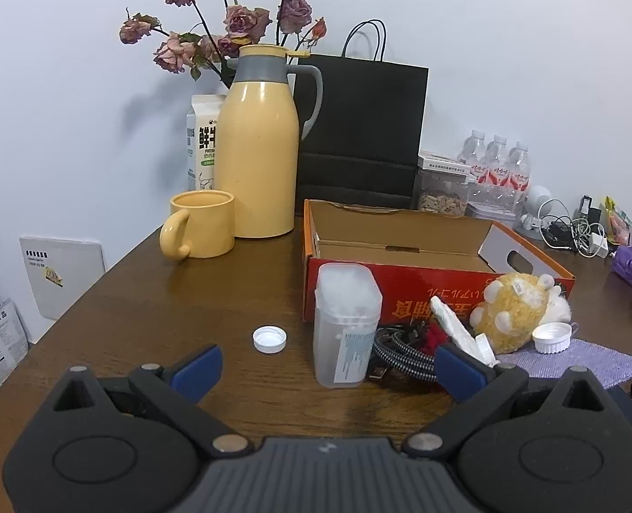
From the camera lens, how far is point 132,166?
75.1cm

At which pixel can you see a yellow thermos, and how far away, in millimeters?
[257, 144], 474 millimeters

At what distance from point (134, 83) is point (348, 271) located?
0.77m

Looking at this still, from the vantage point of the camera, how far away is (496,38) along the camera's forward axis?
58.7 centimetres

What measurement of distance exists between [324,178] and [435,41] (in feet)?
1.40

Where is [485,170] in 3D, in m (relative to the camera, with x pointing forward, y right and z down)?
(0.677, 0.387, -0.199)

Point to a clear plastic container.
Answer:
[346, 323]

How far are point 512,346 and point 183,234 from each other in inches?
16.37

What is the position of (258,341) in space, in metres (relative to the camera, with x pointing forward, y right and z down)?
(0.292, -0.052, 0.076)

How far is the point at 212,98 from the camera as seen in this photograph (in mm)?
549

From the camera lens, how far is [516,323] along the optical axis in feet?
0.79

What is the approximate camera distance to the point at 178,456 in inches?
2.03

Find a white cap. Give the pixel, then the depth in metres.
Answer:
[269,338], 0.296 metres

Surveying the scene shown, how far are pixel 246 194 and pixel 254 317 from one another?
230 millimetres

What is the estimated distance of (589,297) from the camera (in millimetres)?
429

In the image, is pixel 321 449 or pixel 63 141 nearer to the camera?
pixel 321 449

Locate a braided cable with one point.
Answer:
(398,359)

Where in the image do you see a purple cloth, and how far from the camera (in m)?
(567, 359), 0.219 m

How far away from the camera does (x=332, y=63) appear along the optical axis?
0.56m

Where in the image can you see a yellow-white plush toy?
[518,309]

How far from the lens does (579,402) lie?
0.07 metres

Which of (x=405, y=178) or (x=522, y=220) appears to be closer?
(x=405, y=178)

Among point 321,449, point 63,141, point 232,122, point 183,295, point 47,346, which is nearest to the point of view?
point 321,449
